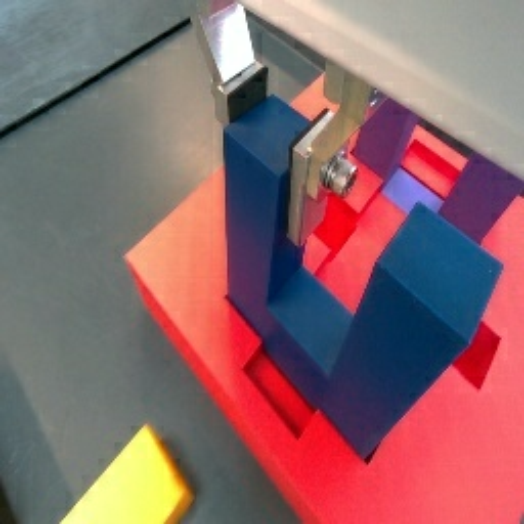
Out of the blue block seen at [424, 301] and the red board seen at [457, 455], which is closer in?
blue block

